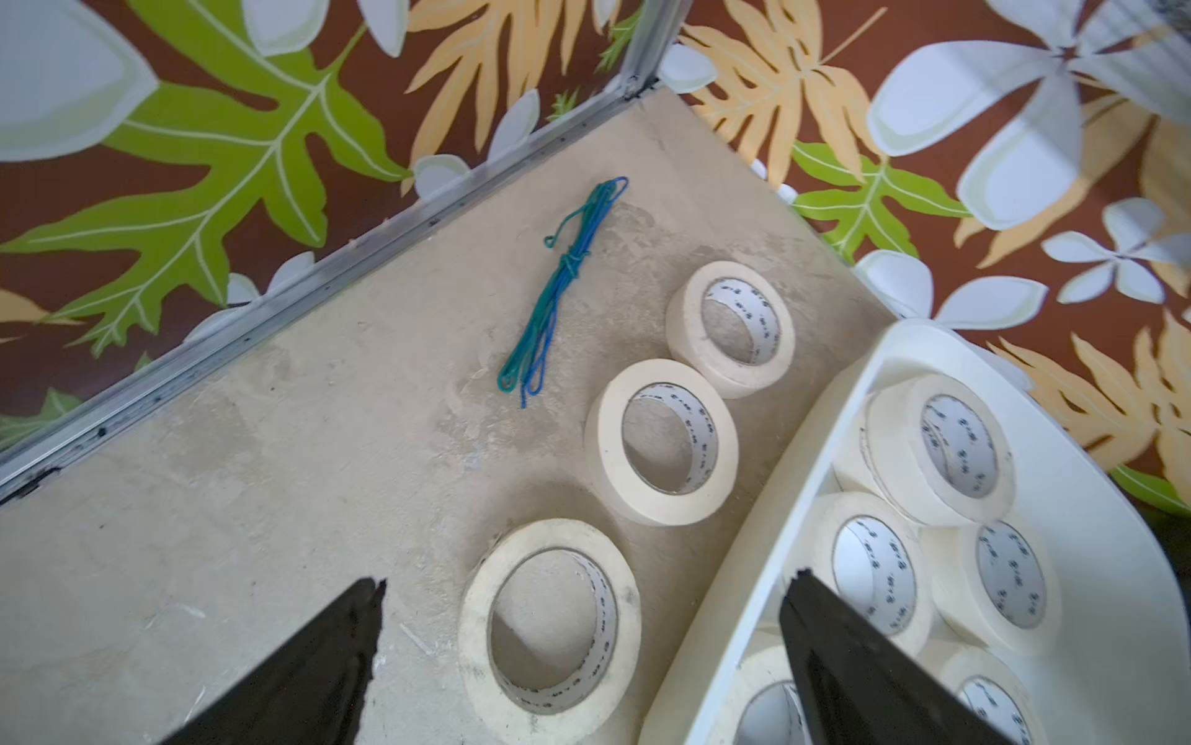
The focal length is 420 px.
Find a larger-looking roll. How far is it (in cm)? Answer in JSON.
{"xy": [924, 451], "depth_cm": 32.9}
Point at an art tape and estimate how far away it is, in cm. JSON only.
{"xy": [726, 283], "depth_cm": 38.9}
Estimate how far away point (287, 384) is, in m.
0.283
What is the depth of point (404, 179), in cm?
36.3
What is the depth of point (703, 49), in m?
0.497
